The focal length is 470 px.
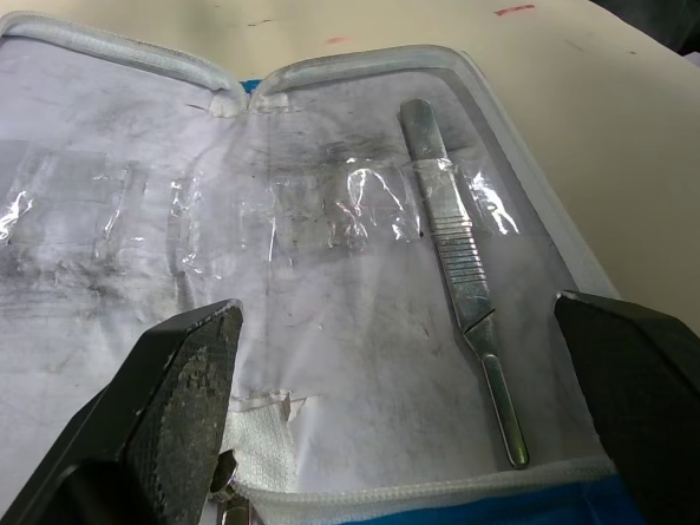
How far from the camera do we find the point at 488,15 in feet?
0.664

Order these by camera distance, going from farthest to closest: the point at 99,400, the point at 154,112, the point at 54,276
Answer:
the point at 154,112 > the point at 54,276 > the point at 99,400

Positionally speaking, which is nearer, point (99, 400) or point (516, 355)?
point (99, 400)

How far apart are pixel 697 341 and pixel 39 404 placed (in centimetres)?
11.4

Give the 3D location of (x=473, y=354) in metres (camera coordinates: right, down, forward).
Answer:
(0.026, 0.019, 0.097)

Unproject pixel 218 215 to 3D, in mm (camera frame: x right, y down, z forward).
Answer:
(-34, -12, 123)

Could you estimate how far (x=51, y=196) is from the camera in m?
0.118

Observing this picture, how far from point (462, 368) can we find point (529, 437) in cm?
1.8

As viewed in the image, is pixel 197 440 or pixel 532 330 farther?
pixel 532 330

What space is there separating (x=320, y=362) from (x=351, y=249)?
29 mm

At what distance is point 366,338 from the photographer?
0.102 meters

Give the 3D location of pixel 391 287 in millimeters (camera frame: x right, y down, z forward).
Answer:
(10, 6, 108)

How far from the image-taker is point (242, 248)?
0.117m

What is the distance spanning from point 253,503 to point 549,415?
0.057 meters

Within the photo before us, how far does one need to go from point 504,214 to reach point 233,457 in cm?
8.5

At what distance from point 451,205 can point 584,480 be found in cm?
6.9

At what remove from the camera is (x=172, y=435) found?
0.065 meters

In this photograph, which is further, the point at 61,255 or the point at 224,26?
the point at 224,26

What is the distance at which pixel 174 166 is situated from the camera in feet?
0.436

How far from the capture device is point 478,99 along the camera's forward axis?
0.481 ft

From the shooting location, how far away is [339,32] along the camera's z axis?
7.79 inches

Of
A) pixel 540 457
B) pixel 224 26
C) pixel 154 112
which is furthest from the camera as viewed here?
pixel 224 26

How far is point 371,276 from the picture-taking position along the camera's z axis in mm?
110
